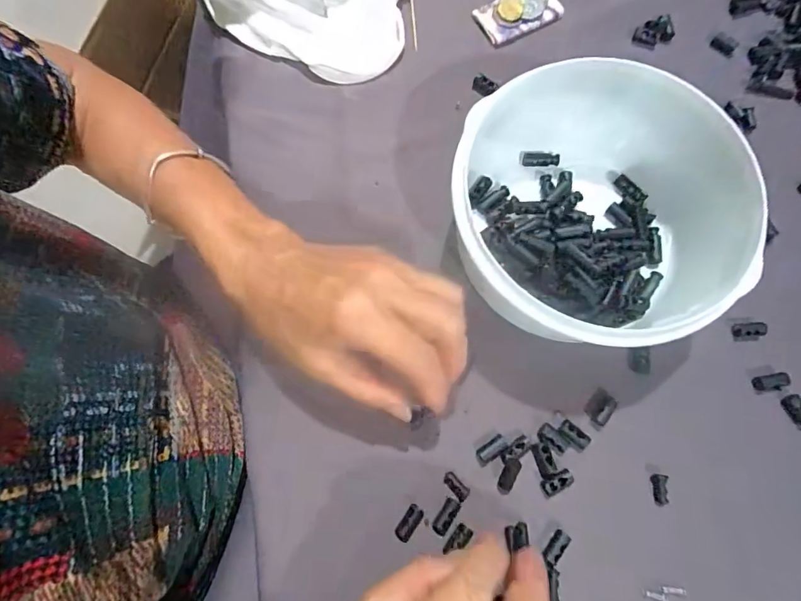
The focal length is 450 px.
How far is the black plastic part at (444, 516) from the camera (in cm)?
26.0
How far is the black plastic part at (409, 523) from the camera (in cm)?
25.9
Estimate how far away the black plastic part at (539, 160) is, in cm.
31.5
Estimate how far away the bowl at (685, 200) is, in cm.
26.9
